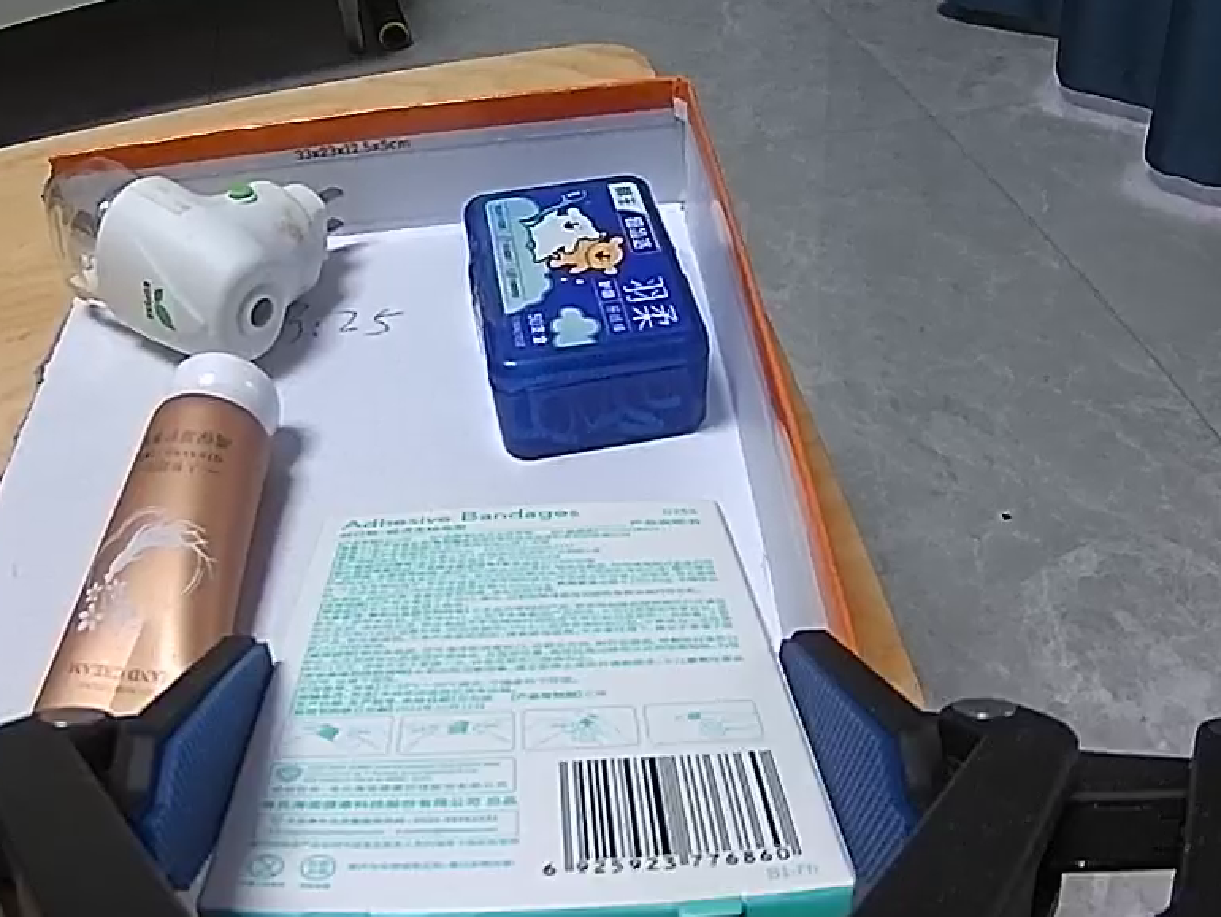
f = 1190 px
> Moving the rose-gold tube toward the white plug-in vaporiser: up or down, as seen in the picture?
Up
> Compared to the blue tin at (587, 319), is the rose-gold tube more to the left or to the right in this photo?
Left
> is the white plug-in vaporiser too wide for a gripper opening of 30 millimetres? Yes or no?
Yes
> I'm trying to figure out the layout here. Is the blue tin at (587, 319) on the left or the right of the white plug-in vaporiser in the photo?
Right
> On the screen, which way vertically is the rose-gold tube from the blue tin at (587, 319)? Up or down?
Down
